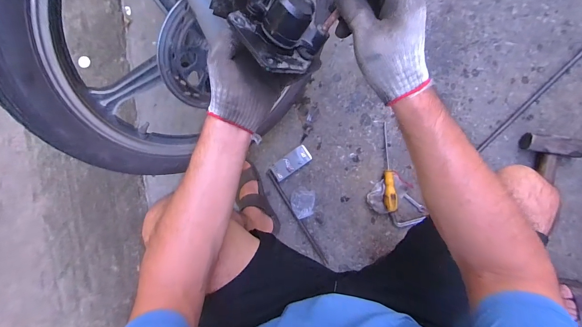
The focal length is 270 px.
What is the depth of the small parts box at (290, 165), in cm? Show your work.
Edge pixels: (274, 175), (308, 151)
Actual size: about 13.0 cm
Size in the image = sqrt((308 - 274)^2 + (175 - 151)^2) = 42 px
Distance from the camera = focal length * actual size / size in the image = 270 * 13.0 / 42 = 83.6 cm
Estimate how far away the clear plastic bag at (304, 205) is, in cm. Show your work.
Edge pixels: (302, 187), (302, 219)
Actual size: about 9.7 cm
Size in the image = 219 - 187 = 32 px
Distance from the camera = focal length * actual size / size in the image = 270 * 9.7 / 32 = 81.8 cm
